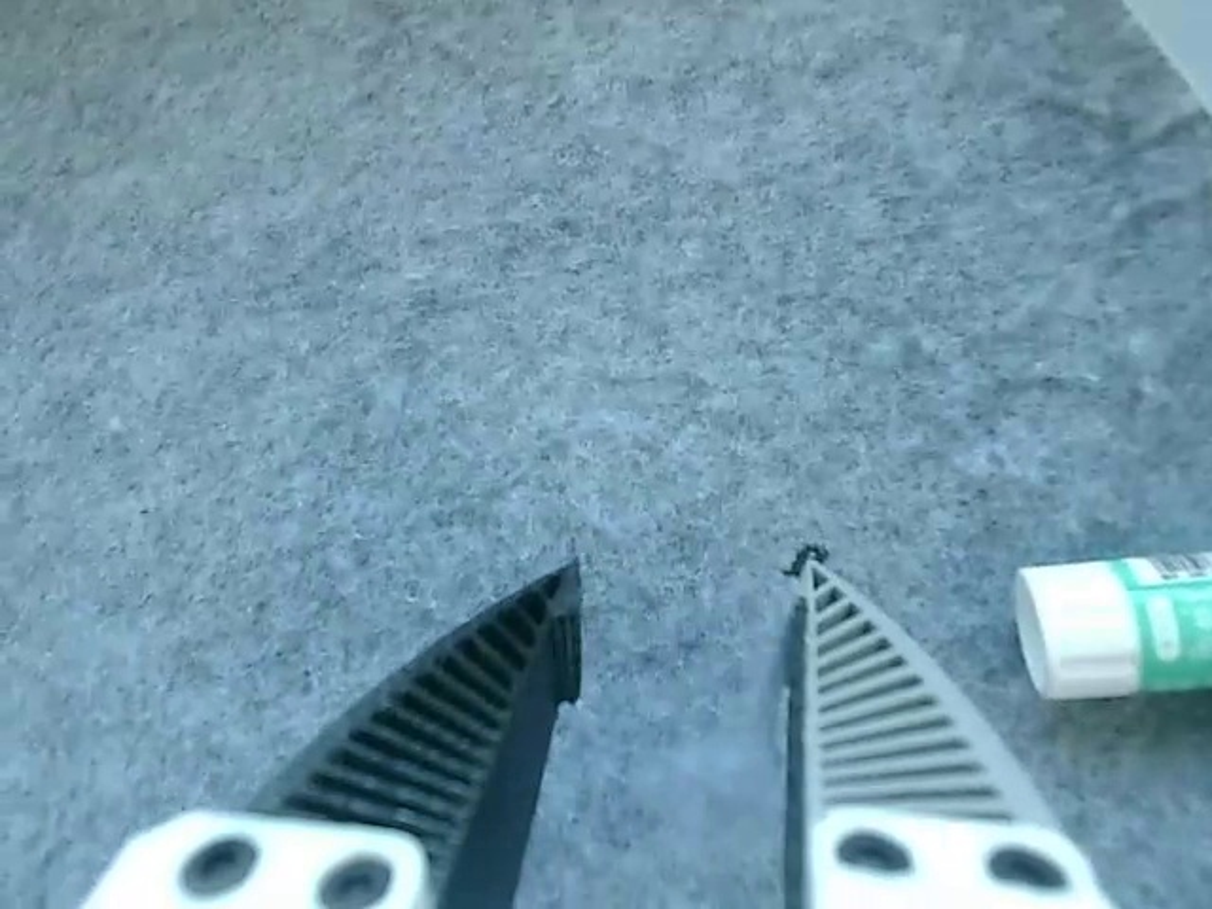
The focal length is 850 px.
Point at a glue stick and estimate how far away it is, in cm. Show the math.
Pixel: (1118, 627)
Endpoints: (1111, 561), (1122, 695)
Size in pixels = √((1122 − 1111)² + (695 − 561)²) = 134 px
Real size ≈ 1.9 cm
Distance from the camera = focal length × real size ÷ size in pixels = 850 × 1.9 ÷ 134 = 12.1 cm
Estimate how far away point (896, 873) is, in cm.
7.4
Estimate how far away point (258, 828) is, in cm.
7.6
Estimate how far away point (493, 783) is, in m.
0.093
